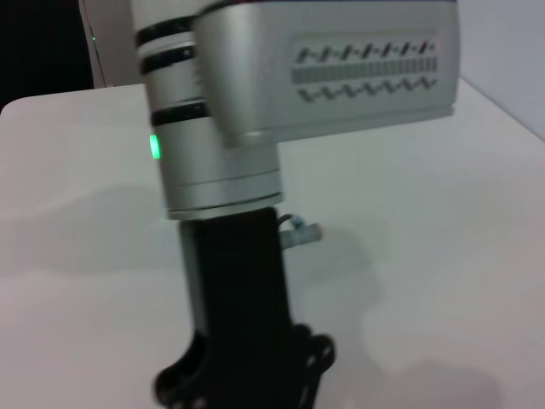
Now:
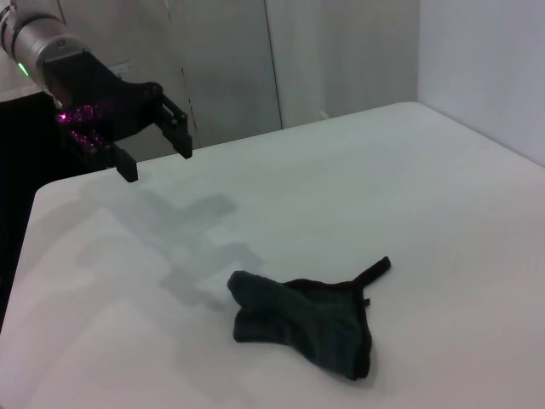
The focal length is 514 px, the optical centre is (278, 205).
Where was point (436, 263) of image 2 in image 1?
[421, 244]
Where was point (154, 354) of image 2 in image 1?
[105, 312]
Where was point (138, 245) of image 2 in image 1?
[105, 184]
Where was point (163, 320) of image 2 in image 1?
[120, 274]
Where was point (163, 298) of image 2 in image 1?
[124, 249]
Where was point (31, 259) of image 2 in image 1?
out of view
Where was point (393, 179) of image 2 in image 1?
[390, 141]
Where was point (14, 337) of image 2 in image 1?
out of view
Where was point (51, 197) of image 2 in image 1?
[18, 116]
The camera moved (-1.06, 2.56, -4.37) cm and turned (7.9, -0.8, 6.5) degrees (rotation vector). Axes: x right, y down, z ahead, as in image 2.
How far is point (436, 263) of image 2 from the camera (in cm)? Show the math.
Same point in image 1: (421, 244)
Lens distortion: small
Corrected for the turn = (421, 244) rotated by (-7.9, 0.8, -6.5) degrees = (439, 299)
Parallax in y = 299 − 263 = 36 px
Pixels from centre = 299 − 205 = 94 px
Depth = (focal length × move down − pixels from centre × move ahead) / parallax = (514 × 2.56 − 94 × (-4.37)) / 36 = (1315.84 − (-410.78)) / 36 = 1726.62 / 36 = 48.0 cm
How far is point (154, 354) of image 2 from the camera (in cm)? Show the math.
Same point in image 1: (105, 312)
Lens distortion: small
Corrected for the turn = (105, 312) rotated by (-7.9, 0.8, -6.5) degrees = (124, 407)
Parallax in y = 407 − 354 = 53 px
Pixels from centre = 407 − 205 = 202 px
Depth = (focal length × move down − pixels from centre × move ahead) / parallax = (514 × 2.56 − 202 × (-4.37)) / 53 = (1315.84 − (-882.74)) / 53 = 2198.58 / 53 = 41.5 cm
